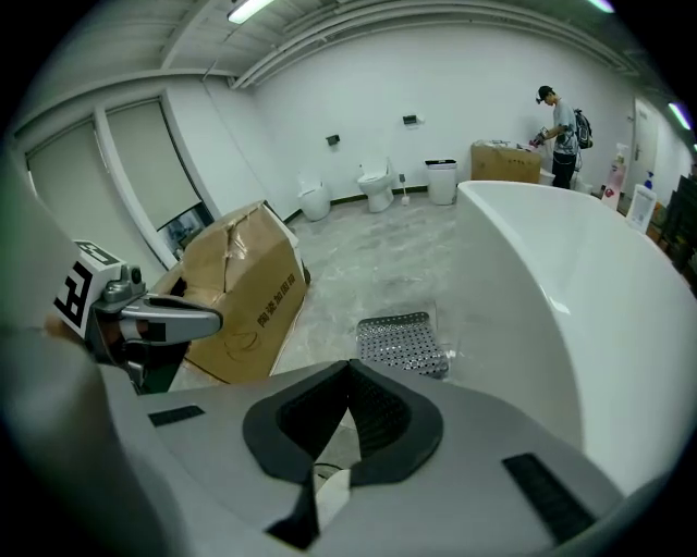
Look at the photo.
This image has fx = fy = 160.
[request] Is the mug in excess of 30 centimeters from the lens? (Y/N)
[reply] no mug in this image
